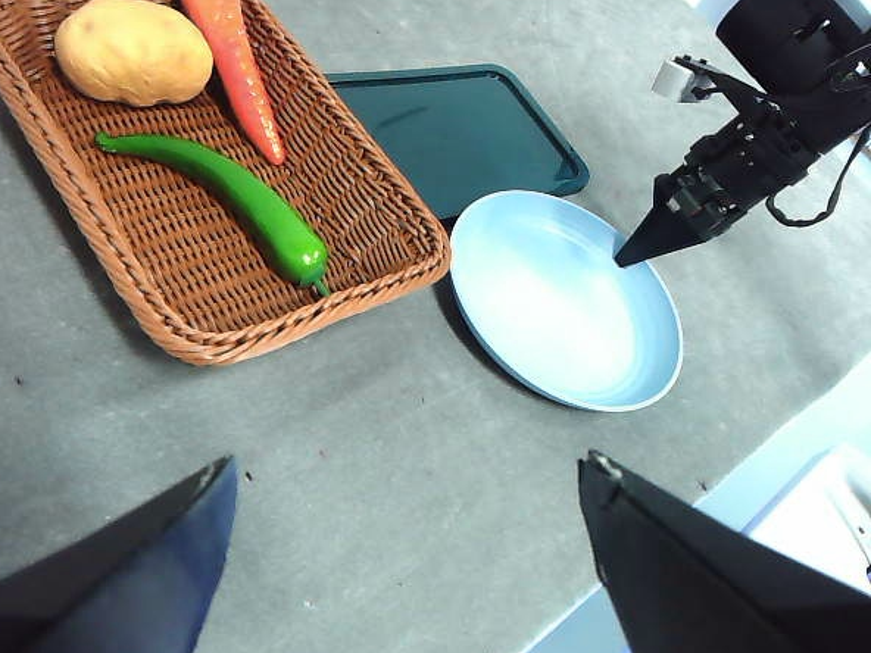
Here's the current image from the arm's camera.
**Question:** Does the pepper lie on the left-hand or right-hand side of the gripper?
**Answer:** left

**Question:** Please say distance from gripper finger tip until the carrot. Give it in cm. Digits only.
**Answer:** 39.8

**Question:** From the fingertips, how would one move along the gripper's axes to arrive at the potato, in cm? Digits only. Count right and down and forward as positive.
**Answer:** (-16.8, -9.4, 32.6)

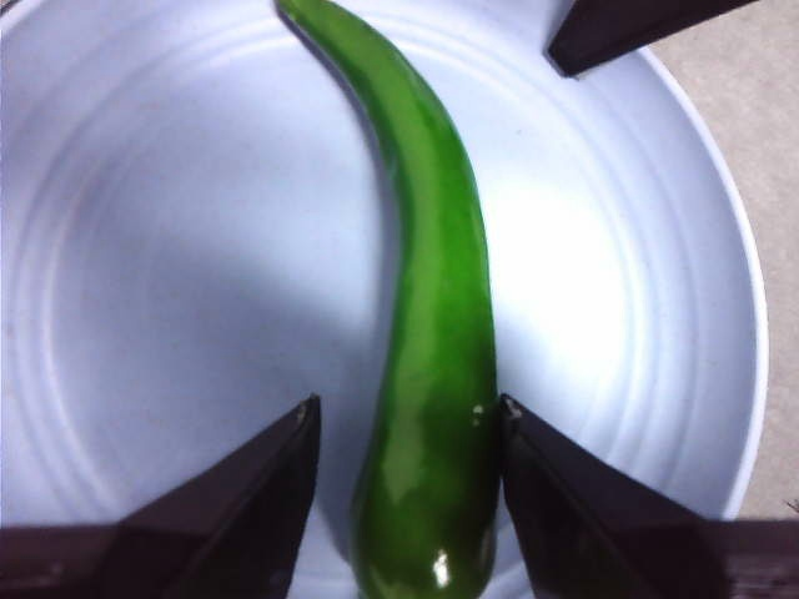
**Question:** Please say distance from gripper finger tip until the pepper at (431, 362). Give it in cm. Digits only.
**Answer:** 1.3

